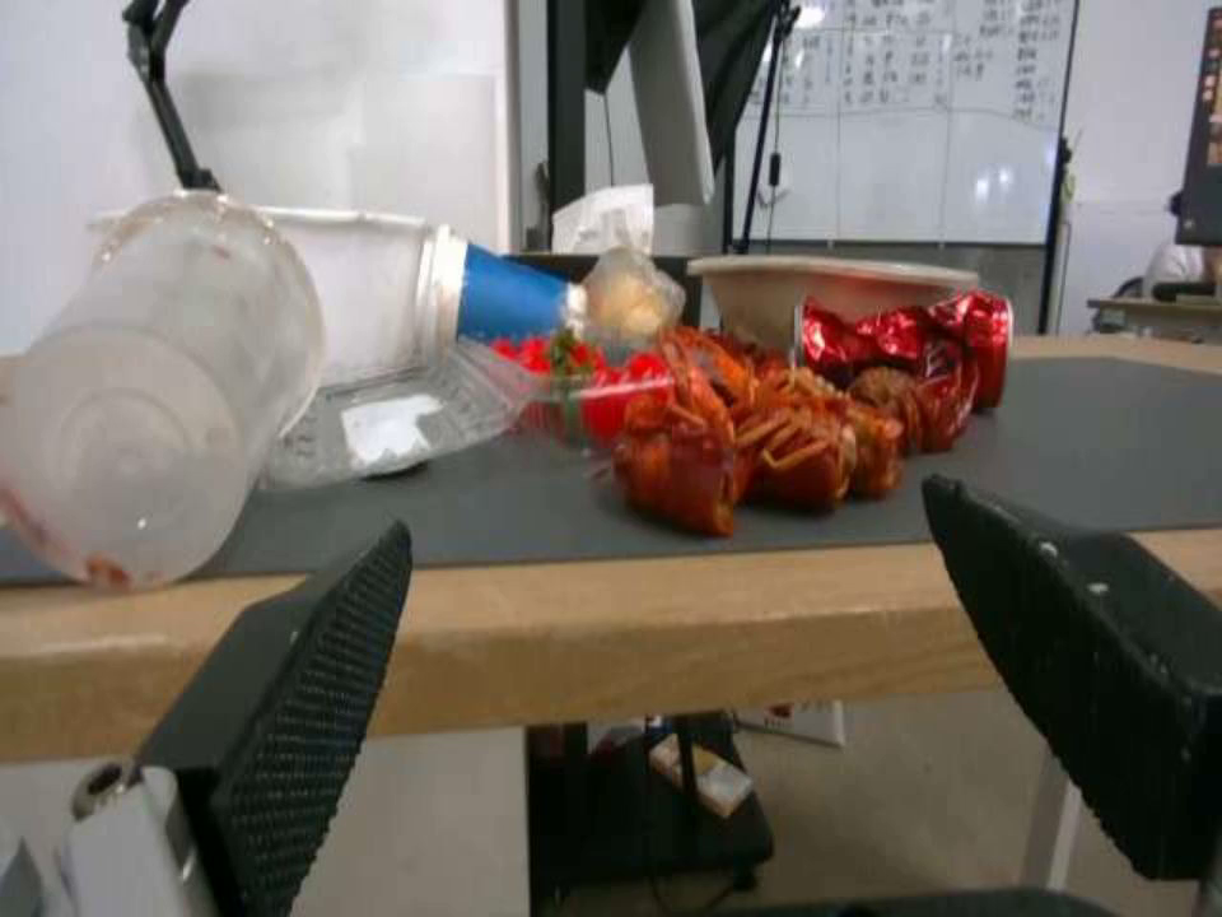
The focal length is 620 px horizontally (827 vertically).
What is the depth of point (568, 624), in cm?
15.9
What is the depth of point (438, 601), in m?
0.167
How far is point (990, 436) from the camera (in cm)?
32.8
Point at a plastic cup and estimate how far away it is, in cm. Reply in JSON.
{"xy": [154, 396], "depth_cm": 15.8}
